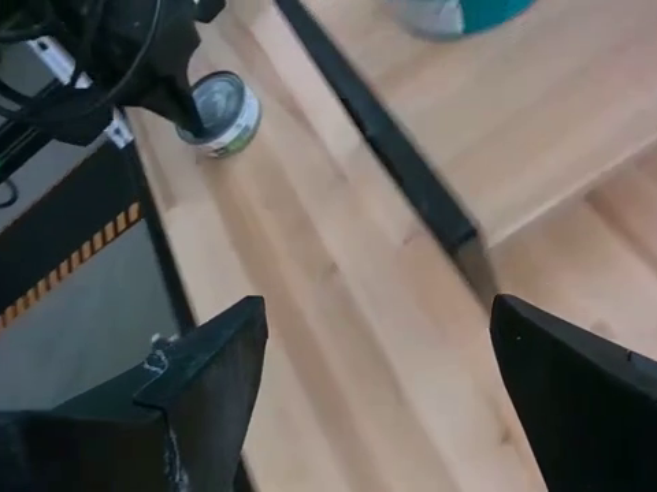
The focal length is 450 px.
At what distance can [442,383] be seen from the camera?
0.31 meters

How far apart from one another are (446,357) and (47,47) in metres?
0.55

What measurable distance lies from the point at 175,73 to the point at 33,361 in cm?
178.3

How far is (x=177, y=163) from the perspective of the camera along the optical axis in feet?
1.64

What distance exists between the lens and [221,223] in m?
0.45

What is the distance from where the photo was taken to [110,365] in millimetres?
1566

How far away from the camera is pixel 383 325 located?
0.34 m

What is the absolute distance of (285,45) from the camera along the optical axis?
0.49 m

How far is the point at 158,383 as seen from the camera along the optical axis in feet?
0.21

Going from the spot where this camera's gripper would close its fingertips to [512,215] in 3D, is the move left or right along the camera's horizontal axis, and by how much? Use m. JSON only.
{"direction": "right", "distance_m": 0.062}

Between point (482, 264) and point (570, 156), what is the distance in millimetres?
58

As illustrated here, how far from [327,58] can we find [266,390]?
0.877ft

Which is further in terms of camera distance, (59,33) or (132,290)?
(132,290)

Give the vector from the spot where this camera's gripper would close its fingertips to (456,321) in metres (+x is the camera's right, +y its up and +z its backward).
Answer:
(0.079, -0.037, -0.213)

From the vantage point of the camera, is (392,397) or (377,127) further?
(392,397)

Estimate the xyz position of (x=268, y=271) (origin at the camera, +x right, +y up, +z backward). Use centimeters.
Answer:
(-5.3, -2.3, -40.4)

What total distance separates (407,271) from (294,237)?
111 millimetres

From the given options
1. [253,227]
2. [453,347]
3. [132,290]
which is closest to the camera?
[453,347]

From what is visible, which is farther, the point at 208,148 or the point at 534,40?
the point at 208,148

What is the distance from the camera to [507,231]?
0.18 meters

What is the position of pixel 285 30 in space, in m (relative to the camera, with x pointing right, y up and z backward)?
(-0.048, 0.241, -0.496)

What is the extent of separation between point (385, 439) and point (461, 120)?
22.8 centimetres

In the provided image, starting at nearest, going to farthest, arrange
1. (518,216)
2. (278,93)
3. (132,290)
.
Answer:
1. (518,216)
2. (278,93)
3. (132,290)

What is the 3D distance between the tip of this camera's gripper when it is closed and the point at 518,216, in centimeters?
10.1

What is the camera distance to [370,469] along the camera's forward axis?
12.39 inches

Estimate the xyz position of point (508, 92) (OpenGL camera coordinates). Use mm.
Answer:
(82, 70, -199)

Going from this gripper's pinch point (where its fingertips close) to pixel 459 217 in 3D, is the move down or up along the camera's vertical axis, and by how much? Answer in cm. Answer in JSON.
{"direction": "up", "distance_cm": 2.8}
